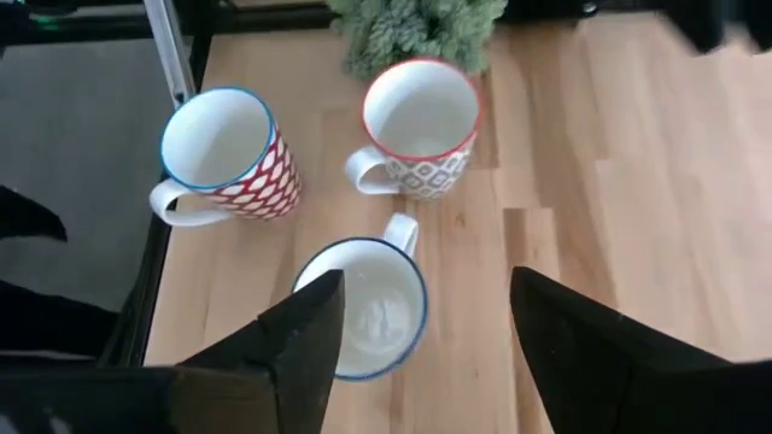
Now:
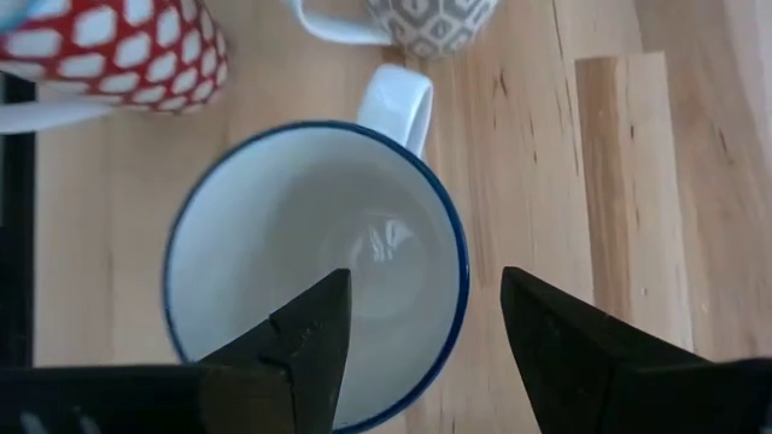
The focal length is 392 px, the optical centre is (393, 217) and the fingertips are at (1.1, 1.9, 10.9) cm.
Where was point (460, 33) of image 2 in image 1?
[436, 192]
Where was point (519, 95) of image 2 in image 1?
[471, 227]
